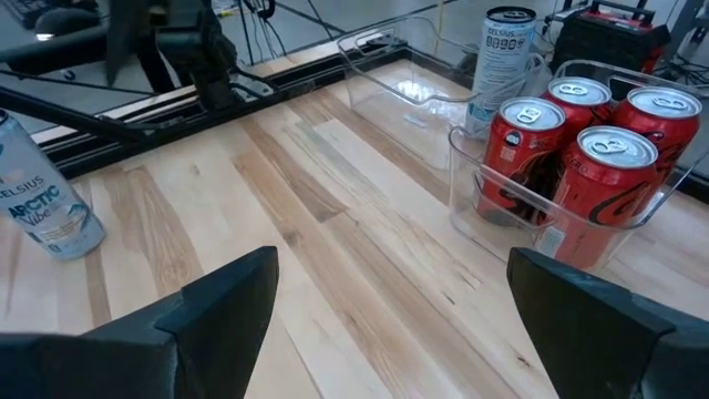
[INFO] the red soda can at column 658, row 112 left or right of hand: right
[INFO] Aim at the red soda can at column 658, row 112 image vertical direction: up
